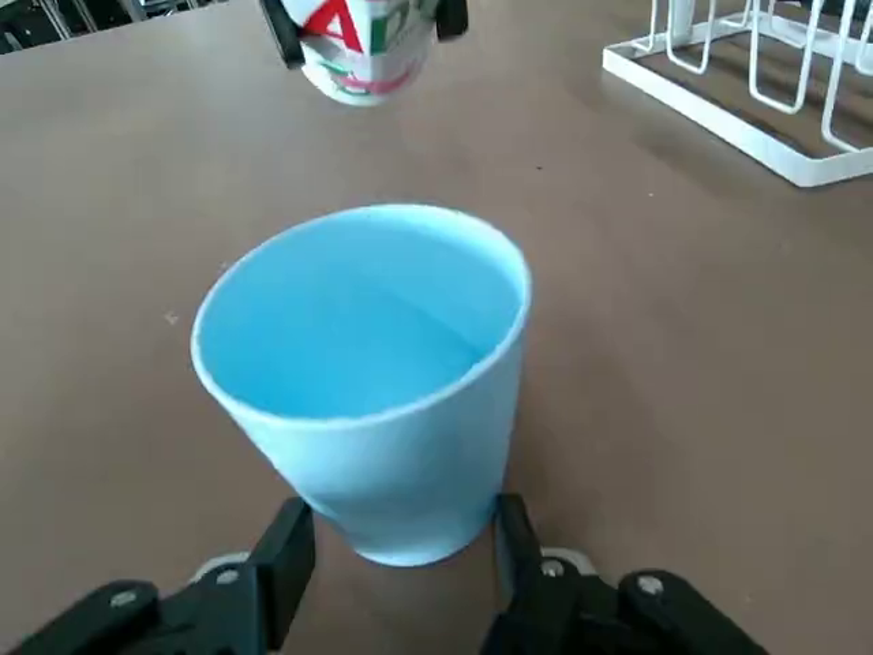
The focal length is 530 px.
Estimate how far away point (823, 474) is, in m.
0.156
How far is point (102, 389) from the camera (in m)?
0.235
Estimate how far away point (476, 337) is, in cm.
14.3
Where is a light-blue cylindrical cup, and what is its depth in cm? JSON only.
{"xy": [359, 341], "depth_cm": 15.0}
